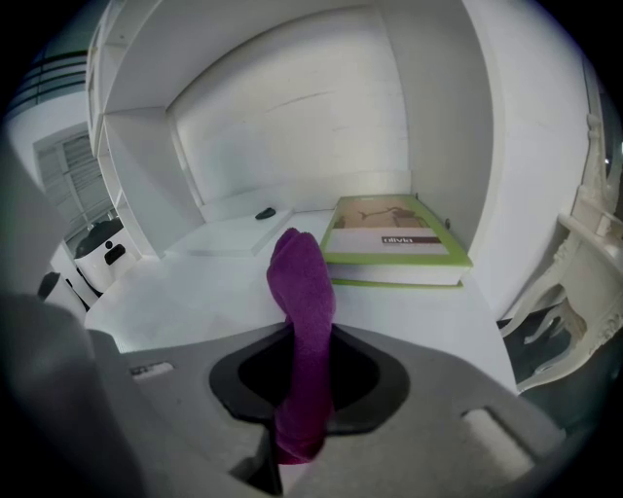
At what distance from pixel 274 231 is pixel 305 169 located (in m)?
0.178

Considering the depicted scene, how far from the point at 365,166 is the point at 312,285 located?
317mm

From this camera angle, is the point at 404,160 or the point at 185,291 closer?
the point at 185,291

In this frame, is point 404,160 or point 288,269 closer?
point 288,269

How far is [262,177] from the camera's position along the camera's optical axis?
37.5cm

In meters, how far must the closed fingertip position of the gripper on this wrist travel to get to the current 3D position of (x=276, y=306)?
0.054

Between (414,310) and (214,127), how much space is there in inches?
23.55

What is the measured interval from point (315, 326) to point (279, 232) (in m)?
0.239

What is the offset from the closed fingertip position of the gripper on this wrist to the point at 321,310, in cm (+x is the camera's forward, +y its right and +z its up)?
(-1.3, 1.3, 1.3)

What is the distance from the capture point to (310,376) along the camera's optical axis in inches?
2.91

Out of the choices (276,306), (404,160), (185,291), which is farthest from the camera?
(404,160)

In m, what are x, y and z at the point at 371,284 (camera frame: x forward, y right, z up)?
(0.146, 0.060, -0.035)

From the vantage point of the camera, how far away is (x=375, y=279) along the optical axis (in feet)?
0.463

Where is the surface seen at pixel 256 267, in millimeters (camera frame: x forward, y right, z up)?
(214, -86, -26)

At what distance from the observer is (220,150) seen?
1.146 feet

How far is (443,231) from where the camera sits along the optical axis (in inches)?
5.80

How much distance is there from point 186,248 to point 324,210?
15.05 inches

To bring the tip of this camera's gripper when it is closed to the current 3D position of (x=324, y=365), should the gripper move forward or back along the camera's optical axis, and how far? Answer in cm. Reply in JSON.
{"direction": "back", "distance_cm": 2.8}

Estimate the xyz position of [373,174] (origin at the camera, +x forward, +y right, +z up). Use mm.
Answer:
(295, 134, 171)

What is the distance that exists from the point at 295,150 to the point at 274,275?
0.336m

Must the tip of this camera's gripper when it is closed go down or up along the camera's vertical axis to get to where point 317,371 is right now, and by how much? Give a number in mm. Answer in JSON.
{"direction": "down", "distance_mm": 21}

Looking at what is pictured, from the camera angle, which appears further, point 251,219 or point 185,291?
point 251,219

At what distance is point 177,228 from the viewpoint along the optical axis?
0.397 metres

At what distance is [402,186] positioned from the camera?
0.283 metres

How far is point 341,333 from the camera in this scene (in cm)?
8.4

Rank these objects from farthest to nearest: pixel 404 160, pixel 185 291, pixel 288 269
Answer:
pixel 404 160 > pixel 185 291 > pixel 288 269

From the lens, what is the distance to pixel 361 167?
0.993ft
